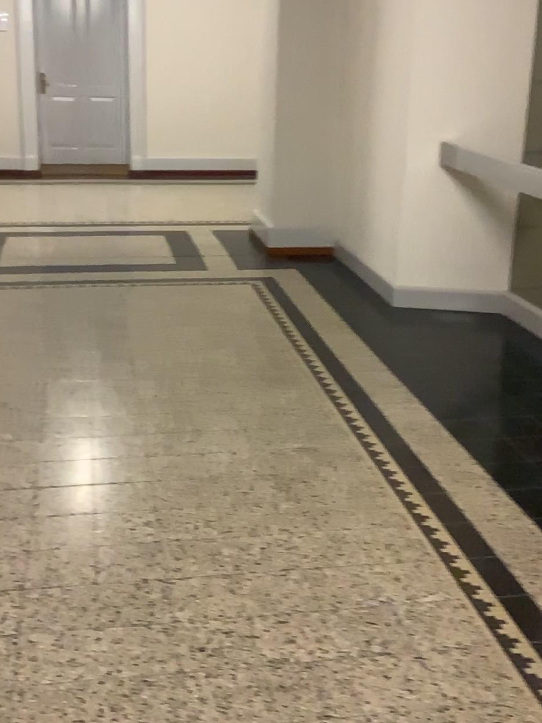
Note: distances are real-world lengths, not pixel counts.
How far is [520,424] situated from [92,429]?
1.70 meters

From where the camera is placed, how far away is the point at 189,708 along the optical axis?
2.20 m

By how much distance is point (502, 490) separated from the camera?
3.27 meters

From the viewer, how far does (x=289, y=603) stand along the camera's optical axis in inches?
102

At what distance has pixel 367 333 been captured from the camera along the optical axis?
16.3 ft

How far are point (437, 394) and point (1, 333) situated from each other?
85.1 inches

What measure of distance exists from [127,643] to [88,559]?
0.41 m

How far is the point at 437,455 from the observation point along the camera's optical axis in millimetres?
3515

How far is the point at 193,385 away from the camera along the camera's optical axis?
162 inches

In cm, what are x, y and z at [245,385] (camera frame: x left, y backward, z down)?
(11, -415, 11)

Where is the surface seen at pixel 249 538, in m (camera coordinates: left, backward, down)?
(0.07, -2.92, 0.54)

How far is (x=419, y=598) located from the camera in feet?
8.70

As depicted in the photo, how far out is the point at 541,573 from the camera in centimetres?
280

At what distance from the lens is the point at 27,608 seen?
8.25 feet

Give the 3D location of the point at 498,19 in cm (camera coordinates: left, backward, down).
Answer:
(-121, -488, -182)
